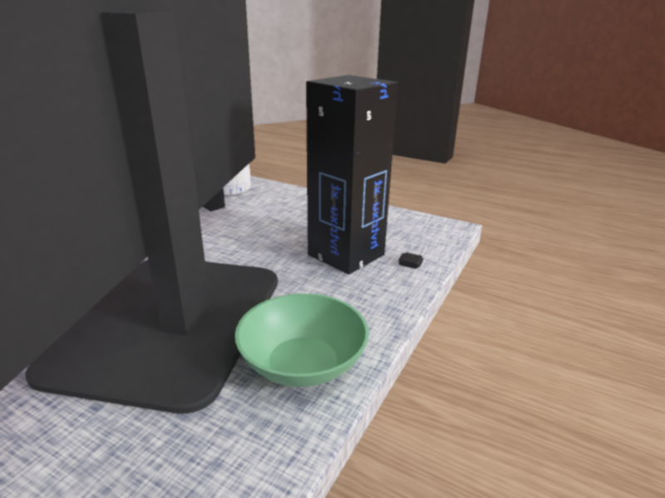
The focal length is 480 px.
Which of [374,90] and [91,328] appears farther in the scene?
[374,90]

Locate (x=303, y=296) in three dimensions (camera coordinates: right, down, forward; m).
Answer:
(-0.028, 0.046, 0.461)

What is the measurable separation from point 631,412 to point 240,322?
118.2 centimetres

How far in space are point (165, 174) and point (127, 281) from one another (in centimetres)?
19.9

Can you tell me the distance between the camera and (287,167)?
111.92 inches

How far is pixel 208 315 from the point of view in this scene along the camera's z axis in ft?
1.552

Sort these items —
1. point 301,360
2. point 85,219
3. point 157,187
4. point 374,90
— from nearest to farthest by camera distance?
point 85,219 → point 157,187 → point 301,360 → point 374,90

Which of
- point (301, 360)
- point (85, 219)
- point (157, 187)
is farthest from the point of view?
point (301, 360)

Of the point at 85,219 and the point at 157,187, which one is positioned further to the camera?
the point at 157,187

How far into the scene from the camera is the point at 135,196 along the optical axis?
0.387 metres

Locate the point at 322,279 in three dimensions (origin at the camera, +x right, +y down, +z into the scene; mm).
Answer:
(-12, 35, 556)

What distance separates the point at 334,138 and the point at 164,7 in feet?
0.649

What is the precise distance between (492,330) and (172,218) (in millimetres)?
1278

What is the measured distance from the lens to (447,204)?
2369 mm

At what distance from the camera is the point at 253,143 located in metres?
0.652

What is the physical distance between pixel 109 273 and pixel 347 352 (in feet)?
0.680

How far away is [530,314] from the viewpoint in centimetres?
155.6

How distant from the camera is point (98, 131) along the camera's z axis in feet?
1.095

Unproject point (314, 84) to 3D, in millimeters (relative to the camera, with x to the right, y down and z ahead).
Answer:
(-19, -173, 500)

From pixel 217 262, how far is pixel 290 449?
0.906 ft

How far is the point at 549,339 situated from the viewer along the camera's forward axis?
4.723 feet

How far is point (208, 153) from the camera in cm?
51.4
